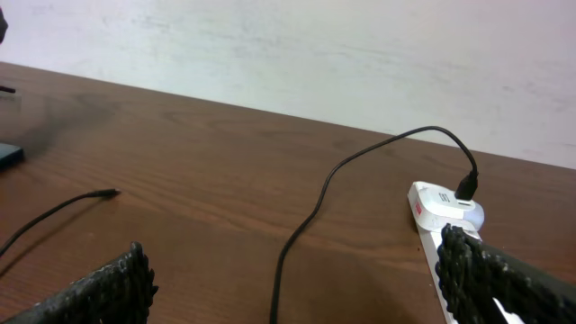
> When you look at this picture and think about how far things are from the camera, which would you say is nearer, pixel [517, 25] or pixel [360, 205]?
pixel [360, 205]
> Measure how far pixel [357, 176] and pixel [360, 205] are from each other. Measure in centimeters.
7.1 cm
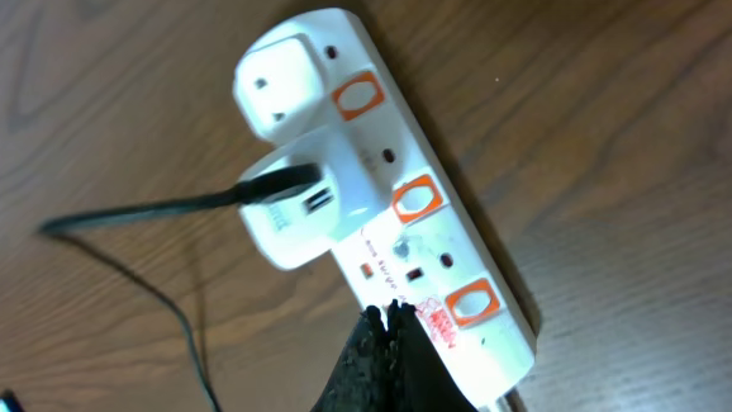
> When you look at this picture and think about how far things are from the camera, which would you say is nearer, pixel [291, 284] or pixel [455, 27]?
pixel [455, 27]
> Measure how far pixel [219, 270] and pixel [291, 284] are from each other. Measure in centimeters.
5.9 cm
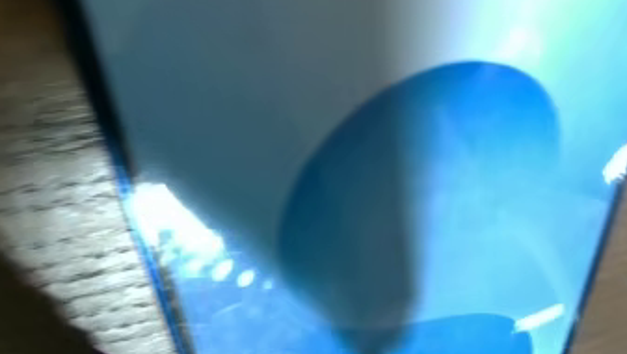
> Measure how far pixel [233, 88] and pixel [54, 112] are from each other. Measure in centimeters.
1.9 cm
